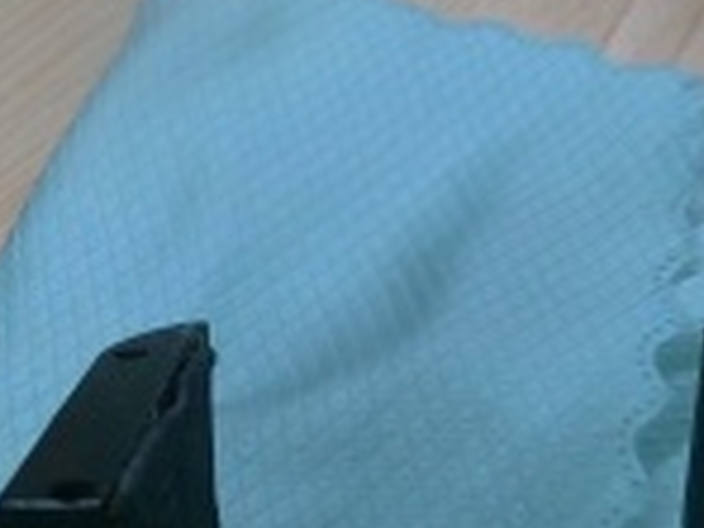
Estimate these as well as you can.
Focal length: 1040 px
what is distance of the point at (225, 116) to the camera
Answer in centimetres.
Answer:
About 16.8 centimetres.
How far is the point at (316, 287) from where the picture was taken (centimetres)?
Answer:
I'd estimate 14.9 centimetres.
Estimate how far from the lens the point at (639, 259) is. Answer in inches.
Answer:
It's about 6.0 inches away.
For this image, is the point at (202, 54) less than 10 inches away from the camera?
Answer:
Yes
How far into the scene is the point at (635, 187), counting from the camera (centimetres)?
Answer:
Looks like 16.3 centimetres.
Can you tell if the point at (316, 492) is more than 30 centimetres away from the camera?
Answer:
No
